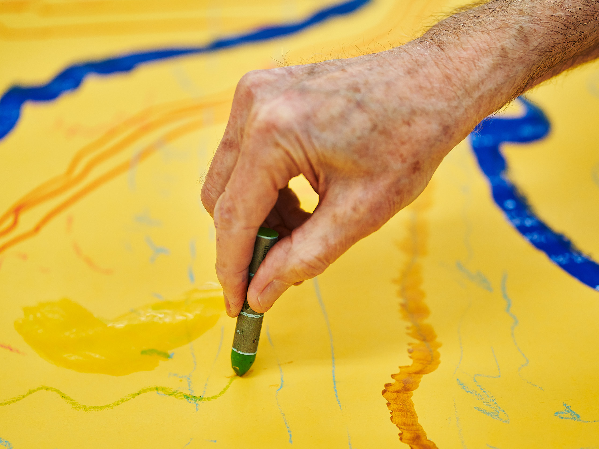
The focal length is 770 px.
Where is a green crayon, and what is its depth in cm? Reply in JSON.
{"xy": [249, 314], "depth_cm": 33.8}
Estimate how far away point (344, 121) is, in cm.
30.2
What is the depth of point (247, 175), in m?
0.306
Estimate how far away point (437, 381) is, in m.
0.345
